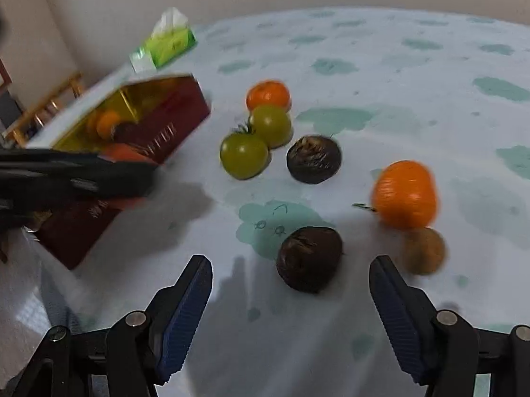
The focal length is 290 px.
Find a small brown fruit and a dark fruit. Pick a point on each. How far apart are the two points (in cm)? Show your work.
Small brown fruit: pixel (423, 249), depth ≈ 12.8 cm
Dark fruit: pixel (309, 259), depth ≈ 14.0 cm
Gap across the image ≈ 5.5 cm
Depth gap = 14.0 − 12.8 = 1.2 cm
Distance = √(gap across the image² + depth gap²) = √(5.5² + 1.2²) = 5.6 cm
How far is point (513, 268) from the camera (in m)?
0.122
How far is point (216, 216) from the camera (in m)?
0.203
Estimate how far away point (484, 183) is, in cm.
16.7
